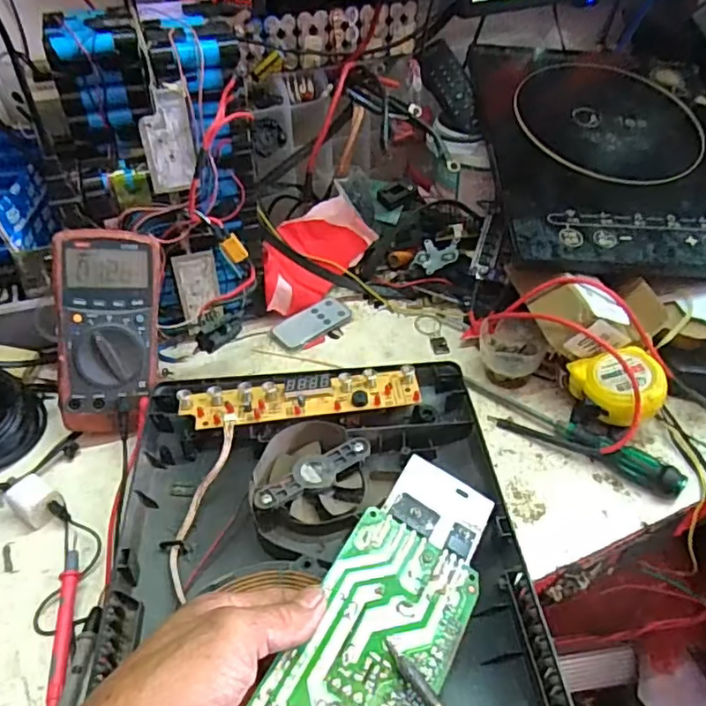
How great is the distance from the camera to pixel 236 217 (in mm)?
565

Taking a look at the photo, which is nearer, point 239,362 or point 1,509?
point 1,509

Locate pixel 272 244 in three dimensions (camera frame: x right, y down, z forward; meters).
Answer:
(-0.086, -0.115, 0.646)

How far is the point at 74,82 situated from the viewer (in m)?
0.484

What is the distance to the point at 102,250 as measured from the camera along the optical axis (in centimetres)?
50.1

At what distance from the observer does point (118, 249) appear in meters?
0.506

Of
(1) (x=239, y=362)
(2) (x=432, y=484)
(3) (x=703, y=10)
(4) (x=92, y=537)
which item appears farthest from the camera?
(3) (x=703, y=10)

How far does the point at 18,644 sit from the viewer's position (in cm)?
40.5

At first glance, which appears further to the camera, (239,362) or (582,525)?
(239,362)

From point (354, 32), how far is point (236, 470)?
19.99 inches

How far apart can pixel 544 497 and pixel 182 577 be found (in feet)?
0.939

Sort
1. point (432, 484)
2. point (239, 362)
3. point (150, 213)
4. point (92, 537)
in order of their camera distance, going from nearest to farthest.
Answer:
1. point (432, 484)
2. point (92, 537)
3. point (150, 213)
4. point (239, 362)

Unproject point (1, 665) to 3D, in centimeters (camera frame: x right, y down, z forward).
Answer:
(-22.8, 20.3, 39.5)

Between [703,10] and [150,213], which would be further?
[703,10]

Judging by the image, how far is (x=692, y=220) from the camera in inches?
23.18

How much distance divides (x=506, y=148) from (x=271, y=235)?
26.1cm

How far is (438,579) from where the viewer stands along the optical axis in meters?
0.361

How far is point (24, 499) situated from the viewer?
1.513 ft

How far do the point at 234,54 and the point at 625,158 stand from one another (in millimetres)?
408

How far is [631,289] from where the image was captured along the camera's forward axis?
1.865ft

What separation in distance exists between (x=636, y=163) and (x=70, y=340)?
57.2 cm

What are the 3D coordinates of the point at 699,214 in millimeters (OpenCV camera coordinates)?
(340, -136, 597)

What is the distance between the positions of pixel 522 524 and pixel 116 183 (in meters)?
0.434
